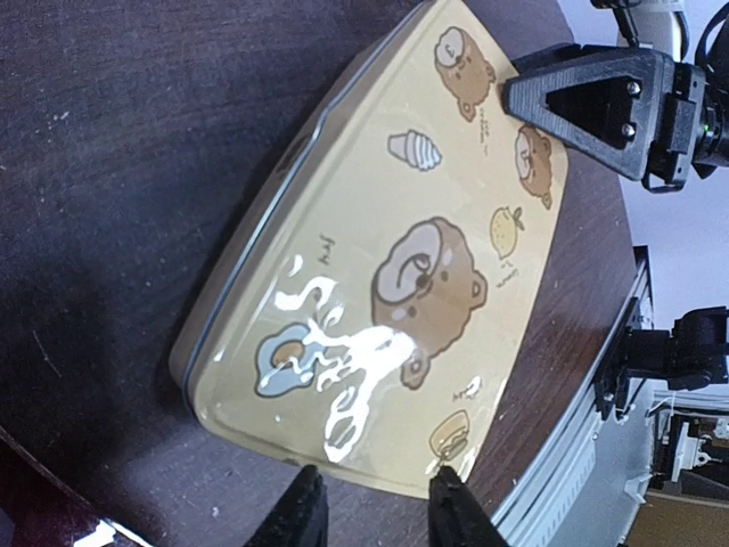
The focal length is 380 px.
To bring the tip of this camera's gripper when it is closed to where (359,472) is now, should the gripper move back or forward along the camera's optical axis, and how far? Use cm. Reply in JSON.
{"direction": "forward", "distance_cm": 1.8}

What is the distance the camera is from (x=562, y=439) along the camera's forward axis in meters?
0.313

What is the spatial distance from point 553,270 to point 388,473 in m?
0.243

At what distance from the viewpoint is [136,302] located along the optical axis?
116 millimetres

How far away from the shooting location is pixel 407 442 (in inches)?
4.77

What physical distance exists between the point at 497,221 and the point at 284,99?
106mm

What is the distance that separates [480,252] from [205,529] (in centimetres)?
15.6

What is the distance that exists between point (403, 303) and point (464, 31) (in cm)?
11.9

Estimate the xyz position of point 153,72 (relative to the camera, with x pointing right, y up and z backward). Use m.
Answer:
(-0.086, 0.082, -0.117)

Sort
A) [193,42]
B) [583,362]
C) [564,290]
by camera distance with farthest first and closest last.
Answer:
[583,362] > [564,290] > [193,42]

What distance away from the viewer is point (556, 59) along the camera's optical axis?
17.2 centimetres

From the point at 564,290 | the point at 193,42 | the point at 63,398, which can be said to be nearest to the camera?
the point at 63,398

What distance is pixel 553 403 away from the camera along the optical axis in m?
0.299

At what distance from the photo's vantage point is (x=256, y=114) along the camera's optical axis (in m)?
0.145

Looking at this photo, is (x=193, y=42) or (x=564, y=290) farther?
(x=564, y=290)

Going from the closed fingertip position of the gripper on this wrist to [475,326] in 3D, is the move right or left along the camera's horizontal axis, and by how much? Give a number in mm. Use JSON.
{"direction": "right", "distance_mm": 37}

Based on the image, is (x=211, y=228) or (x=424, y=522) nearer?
(x=211, y=228)

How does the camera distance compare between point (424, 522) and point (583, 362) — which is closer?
point (424, 522)

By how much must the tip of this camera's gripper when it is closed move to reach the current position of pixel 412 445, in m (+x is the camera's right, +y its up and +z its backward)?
(0.012, -0.002, -0.030)

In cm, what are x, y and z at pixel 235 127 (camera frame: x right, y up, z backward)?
(-5.6, 6.3, -13.9)

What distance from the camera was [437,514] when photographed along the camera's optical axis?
0.257 feet

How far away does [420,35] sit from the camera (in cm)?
12.2

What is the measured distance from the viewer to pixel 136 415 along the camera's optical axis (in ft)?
0.370

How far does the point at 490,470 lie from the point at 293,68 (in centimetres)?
27.1

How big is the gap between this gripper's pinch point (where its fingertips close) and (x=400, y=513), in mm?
121

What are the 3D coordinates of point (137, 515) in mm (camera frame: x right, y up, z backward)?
(-89, -87, -107)
